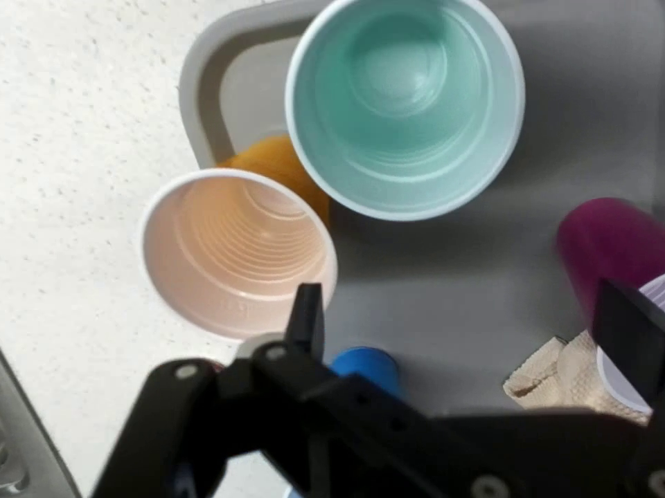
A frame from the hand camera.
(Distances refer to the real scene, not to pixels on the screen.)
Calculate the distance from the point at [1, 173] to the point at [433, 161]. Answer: 298 mm
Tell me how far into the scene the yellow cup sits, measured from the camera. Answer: 293 mm
